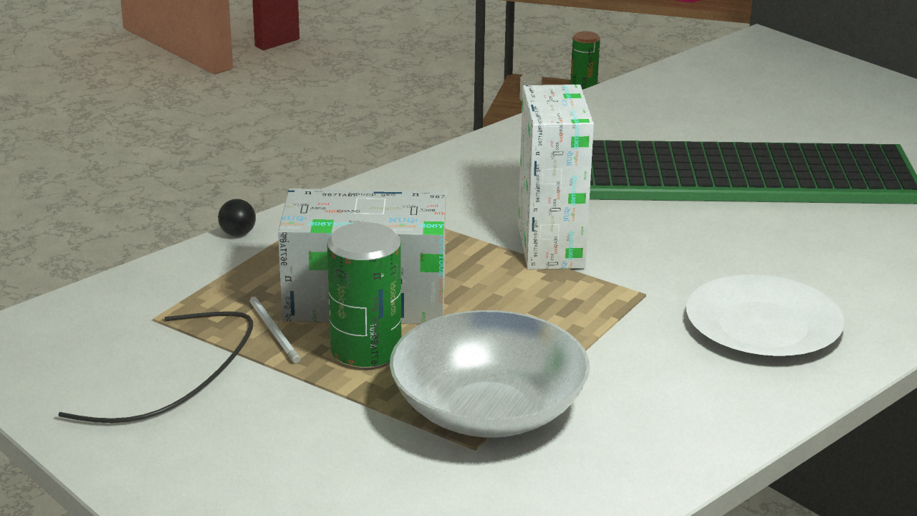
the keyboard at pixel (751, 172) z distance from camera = 1.8 metres
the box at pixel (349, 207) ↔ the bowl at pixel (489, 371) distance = 0.2 metres
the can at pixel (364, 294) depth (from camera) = 1.4 metres
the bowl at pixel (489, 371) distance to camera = 1.5 metres
